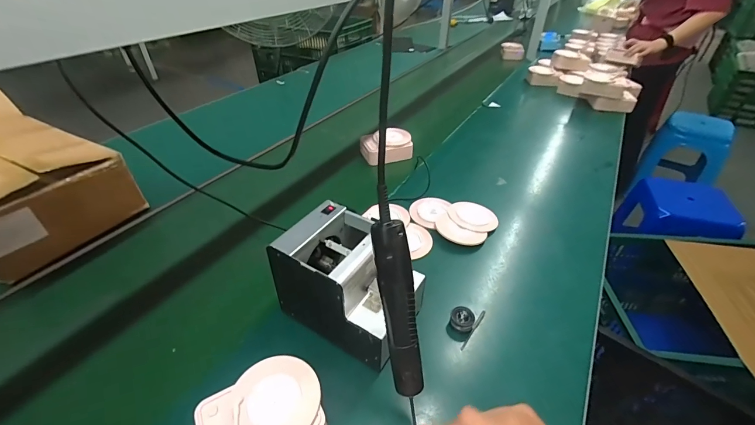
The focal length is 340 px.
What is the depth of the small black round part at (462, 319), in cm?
52.2
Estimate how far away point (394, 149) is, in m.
0.899
